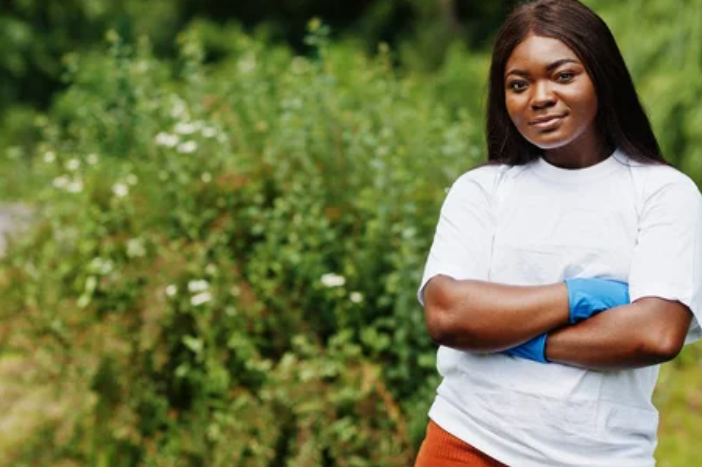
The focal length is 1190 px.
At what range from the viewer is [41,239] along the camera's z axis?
4251 millimetres

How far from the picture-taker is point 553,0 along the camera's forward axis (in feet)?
7.27

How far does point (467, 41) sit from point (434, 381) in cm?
1886

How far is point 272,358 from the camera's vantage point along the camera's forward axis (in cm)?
382

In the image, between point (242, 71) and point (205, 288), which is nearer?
point (205, 288)

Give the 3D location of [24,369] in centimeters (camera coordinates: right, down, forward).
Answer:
(-115, 48, 421)

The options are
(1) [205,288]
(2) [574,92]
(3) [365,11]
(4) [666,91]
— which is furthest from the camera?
(3) [365,11]

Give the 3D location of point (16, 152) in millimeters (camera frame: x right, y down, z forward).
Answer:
(-1258, -305, 4498)

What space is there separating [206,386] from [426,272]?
155 centimetres

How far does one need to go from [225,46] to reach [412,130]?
1627 centimetres

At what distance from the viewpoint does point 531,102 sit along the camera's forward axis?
2152 millimetres

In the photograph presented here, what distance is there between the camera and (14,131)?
13654mm

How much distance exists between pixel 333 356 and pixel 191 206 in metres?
0.72

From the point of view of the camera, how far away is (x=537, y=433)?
2100 millimetres

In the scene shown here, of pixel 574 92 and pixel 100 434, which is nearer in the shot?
pixel 574 92

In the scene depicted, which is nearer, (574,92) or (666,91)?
(574,92)

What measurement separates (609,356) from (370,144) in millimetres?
1914

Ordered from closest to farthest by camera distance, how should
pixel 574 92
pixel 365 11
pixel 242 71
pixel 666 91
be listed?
pixel 574 92 < pixel 242 71 < pixel 666 91 < pixel 365 11

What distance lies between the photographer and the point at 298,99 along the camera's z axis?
13.4ft

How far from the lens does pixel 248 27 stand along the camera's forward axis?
80.0 feet

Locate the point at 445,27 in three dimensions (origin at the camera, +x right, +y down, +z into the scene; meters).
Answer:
(1.67, -3.65, 21.17)

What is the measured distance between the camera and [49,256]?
4079 mm

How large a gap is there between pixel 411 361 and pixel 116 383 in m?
0.98
